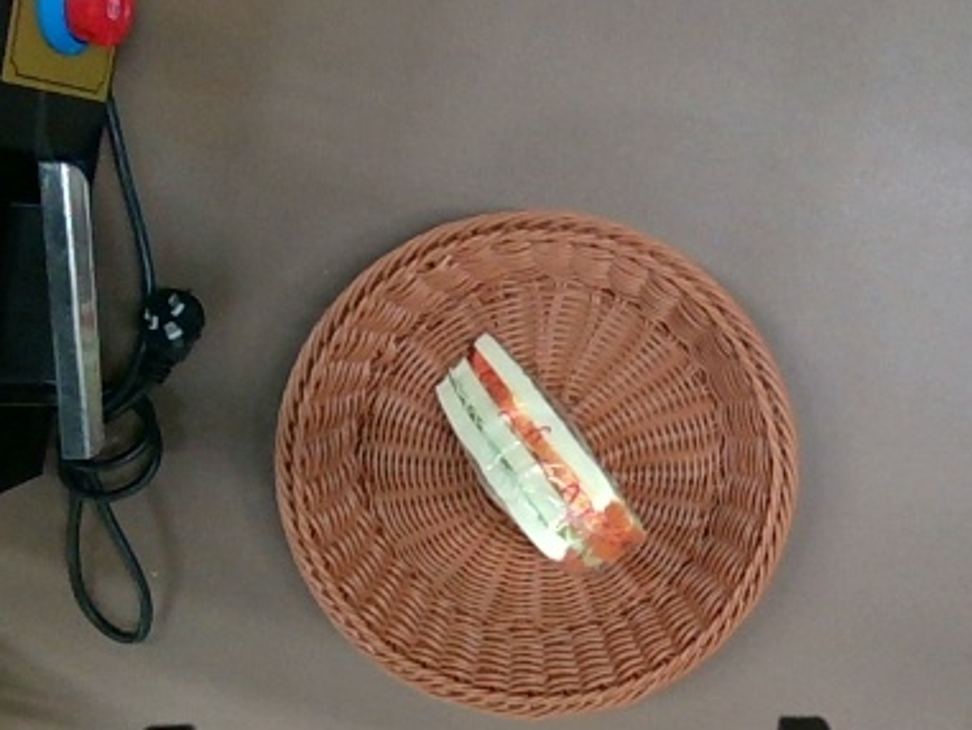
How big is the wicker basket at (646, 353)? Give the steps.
Physical size ≈ 29.0 cm
Opposite edges: (279, 464), (794, 464)
Size in the image = 794 - 279 = 515 px
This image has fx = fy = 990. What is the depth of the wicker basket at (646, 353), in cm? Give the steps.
Distance from the camera = focal length × physical size / size in the image = 990 × 29.0 / 515 = 55.7 cm
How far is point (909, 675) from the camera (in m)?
0.638
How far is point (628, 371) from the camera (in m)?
0.586
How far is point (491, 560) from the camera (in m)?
0.607
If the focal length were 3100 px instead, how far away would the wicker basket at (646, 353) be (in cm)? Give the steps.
Distance from the camera = focal length × physical size / size in the image = 3100 × 29.0 / 515 = 174.6 cm
